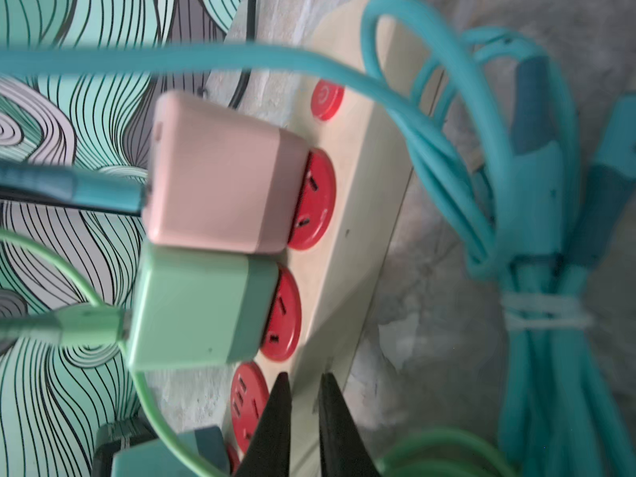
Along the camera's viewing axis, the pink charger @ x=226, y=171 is 3.2 in out.
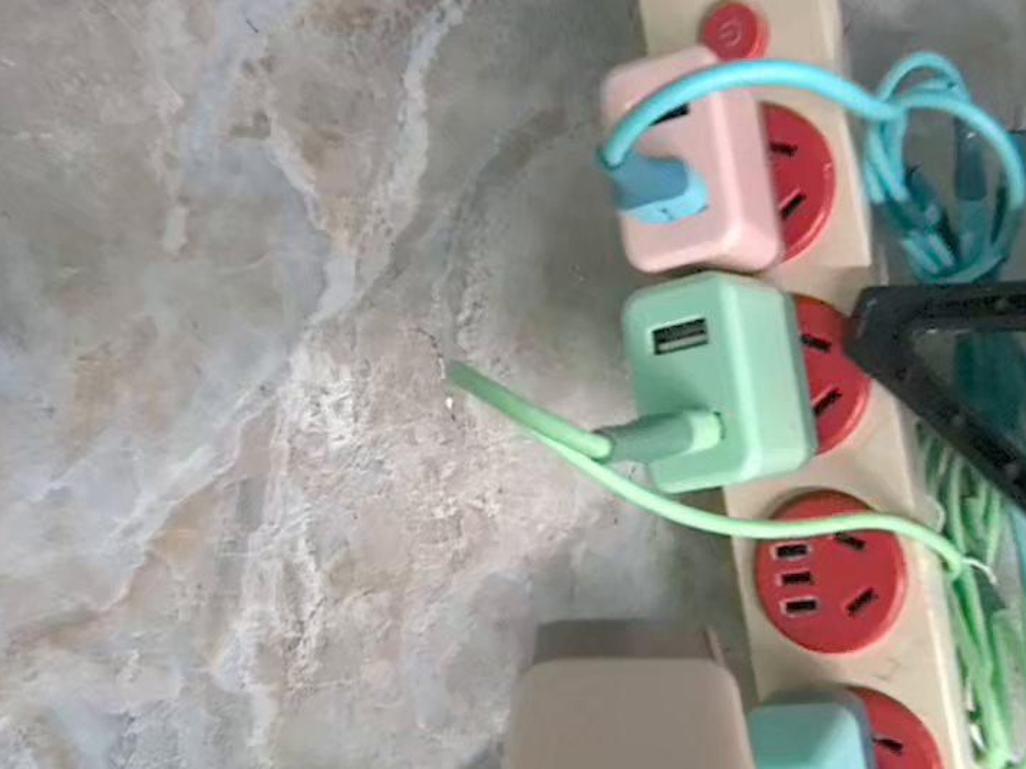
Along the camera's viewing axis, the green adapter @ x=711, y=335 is 8.0 in out.
